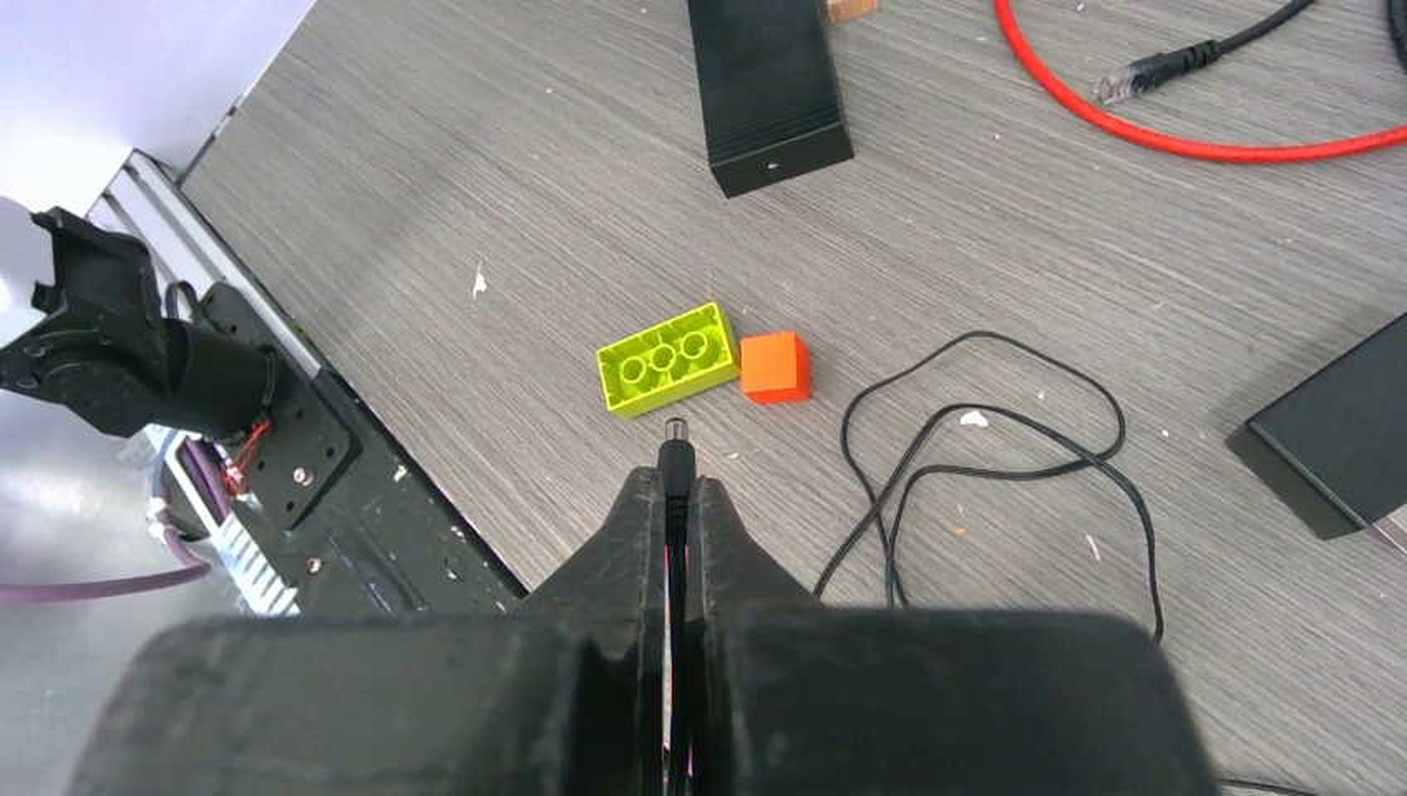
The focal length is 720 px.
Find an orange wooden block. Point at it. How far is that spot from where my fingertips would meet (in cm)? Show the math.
Where the fingertips would meet: pixel (680, 494), depth ~ 14.9 cm
Orange wooden block: pixel (774, 352), depth ~ 30.9 cm
Ahead = object depth - fingertip depth = 30.9 - 14.9 = 16.0 cm
Right of the fingertips ~ 3.7 cm
Down from the fingertips ~ -4.1 cm
Straight-line distance = sqrt(ahead**2 + right**2 + down**2) = sqrt(16.0**2 + 3.7**2 + (-4.1)**2) = 16.9 cm
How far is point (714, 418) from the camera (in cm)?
33.9
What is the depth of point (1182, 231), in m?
0.282
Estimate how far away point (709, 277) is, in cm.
35.9
